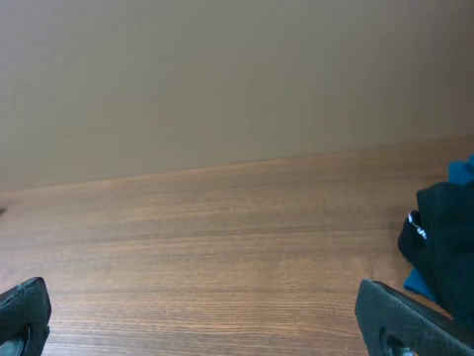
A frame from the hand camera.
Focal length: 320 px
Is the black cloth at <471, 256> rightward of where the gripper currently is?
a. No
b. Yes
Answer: b
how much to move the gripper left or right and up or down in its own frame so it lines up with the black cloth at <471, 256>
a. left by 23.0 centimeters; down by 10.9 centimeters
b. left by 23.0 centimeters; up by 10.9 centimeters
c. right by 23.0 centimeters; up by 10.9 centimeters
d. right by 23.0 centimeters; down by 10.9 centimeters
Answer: d
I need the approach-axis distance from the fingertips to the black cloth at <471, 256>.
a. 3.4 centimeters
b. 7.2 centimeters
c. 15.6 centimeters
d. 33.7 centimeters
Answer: c
